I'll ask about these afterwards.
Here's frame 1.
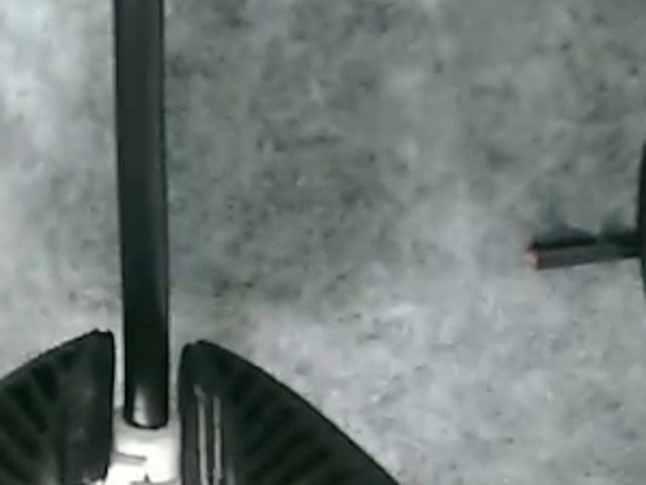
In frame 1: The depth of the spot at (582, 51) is 11.9 centimetres.
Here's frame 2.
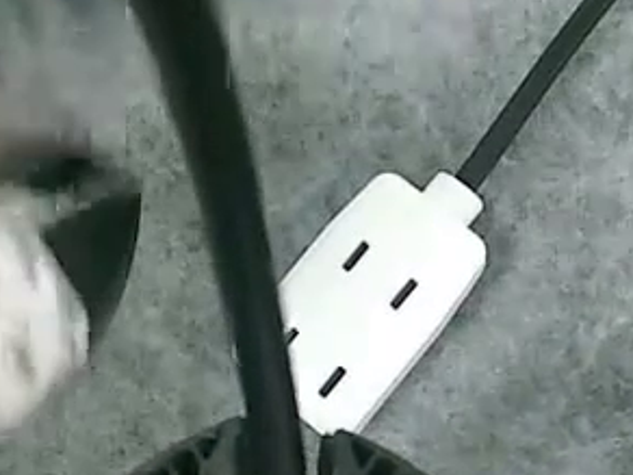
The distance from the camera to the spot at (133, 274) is 21.5 centimetres.
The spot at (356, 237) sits 19.3 centimetres from the camera.
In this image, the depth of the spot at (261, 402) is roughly 11.8 centimetres.
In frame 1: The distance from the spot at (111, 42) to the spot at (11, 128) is 1.7 centimetres.
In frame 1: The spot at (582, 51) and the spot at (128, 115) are 5.5 centimetres apart.
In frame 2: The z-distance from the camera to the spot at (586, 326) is 20.5 centimetres.
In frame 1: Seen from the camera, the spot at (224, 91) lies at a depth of 11.8 centimetres.
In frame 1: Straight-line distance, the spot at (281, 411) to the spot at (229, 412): 0.6 centimetres.
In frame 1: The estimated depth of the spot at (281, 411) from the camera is 11.3 centimetres.
